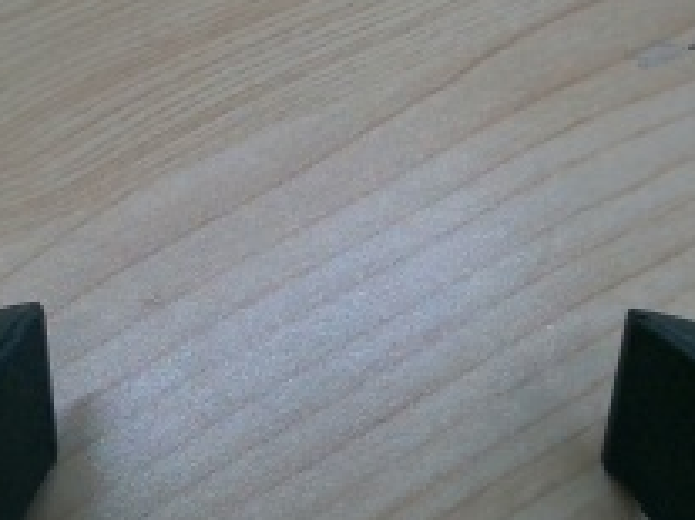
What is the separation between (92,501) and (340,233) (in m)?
0.057

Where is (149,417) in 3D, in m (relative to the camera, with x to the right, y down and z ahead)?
(-0.029, 0.023, 0.102)

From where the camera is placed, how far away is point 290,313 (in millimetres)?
113

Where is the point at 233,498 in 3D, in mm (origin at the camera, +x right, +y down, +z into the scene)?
(-16, 33, 97)

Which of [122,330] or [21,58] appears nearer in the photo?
[122,330]

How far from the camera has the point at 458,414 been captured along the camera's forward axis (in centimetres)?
10.7

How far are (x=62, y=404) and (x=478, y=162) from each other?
0.265 feet

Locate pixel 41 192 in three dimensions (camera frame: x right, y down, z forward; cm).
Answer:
(-5.2, -1.2, 12.0)

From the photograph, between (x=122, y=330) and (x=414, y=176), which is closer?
(x=122, y=330)

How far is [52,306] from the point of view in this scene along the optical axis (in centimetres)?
10.9

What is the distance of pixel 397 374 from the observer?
110mm

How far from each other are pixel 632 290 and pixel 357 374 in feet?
0.155

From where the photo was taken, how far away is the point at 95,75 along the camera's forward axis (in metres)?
0.135

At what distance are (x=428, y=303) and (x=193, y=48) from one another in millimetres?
68

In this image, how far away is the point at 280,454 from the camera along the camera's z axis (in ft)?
0.332

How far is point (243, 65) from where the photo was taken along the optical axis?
0.459 ft

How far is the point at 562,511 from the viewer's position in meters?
0.102

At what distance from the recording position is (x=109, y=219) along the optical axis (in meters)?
0.119

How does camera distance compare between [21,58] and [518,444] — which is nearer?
[518,444]

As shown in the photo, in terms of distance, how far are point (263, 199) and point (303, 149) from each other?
0.043 ft

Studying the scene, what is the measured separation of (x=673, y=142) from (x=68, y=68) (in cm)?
11.2
